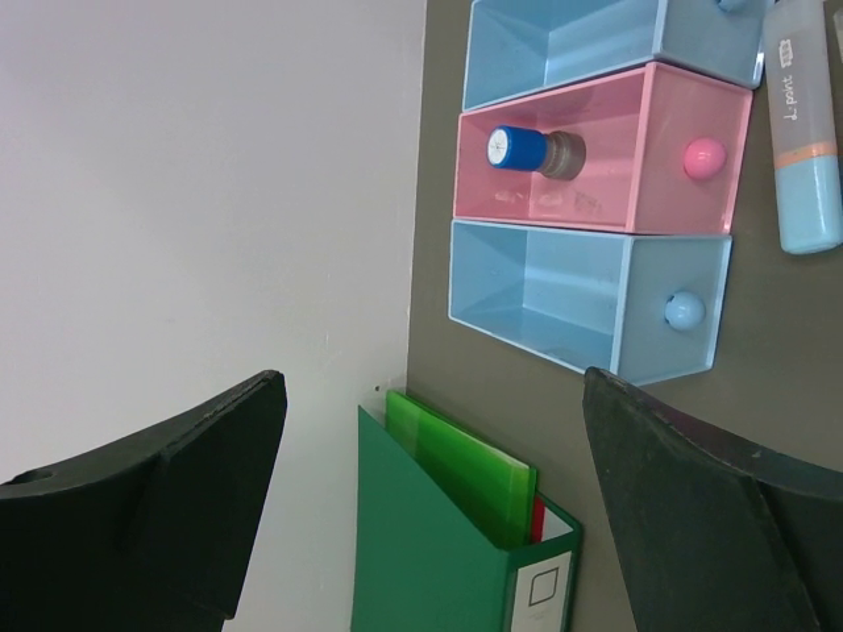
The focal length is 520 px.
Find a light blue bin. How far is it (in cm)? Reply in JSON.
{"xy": [584, 299], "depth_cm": 35.9}
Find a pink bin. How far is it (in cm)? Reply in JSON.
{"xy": [653, 124], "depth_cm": 22.8}
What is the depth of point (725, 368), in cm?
27.2
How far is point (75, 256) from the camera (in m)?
0.441
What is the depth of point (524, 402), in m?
0.422
